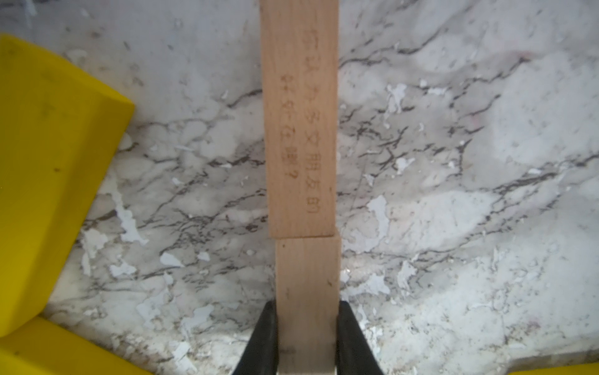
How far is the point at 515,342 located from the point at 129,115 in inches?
8.42

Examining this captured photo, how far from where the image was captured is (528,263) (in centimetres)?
10.7

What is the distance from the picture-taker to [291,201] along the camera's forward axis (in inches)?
2.80

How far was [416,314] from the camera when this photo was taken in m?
0.108

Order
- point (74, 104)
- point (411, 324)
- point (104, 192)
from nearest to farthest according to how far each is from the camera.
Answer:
point (74, 104) < point (104, 192) < point (411, 324)

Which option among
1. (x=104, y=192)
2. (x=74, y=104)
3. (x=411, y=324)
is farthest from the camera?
(x=411, y=324)

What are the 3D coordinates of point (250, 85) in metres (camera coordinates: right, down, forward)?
(-0.019, -0.037, 0.079)

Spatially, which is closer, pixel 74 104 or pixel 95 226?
pixel 74 104

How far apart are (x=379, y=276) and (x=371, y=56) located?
9.0 centimetres

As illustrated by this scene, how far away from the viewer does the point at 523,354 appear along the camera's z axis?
120mm

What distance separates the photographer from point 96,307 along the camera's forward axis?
0.091m

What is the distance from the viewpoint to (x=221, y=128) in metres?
0.081

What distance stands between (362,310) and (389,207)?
5.1 centimetres

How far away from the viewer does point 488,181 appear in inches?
3.77

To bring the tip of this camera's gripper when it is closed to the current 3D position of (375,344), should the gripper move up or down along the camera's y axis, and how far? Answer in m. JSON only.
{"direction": "down", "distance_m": 0.024}

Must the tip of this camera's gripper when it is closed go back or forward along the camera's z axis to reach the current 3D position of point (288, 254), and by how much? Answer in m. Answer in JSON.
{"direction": "back", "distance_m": 0.021}

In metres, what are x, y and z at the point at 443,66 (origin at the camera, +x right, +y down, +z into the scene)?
(0.056, -0.047, 0.084)

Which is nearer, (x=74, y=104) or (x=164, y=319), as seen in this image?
(x=74, y=104)

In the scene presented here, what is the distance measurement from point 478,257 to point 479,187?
0.034 metres

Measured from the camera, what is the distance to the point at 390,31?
3.13 inches

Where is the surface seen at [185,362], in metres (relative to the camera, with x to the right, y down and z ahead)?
(-0.057, 0.077, 0.101)

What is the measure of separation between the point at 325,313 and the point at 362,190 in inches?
1.90

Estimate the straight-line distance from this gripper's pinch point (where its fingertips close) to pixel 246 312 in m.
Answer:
0.027

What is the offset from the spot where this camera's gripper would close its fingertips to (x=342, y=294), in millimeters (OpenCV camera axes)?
(19, -4, 6)

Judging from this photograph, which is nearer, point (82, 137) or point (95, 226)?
point (82, 137)

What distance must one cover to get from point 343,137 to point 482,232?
8.1 centimetres

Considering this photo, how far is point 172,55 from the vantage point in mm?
75
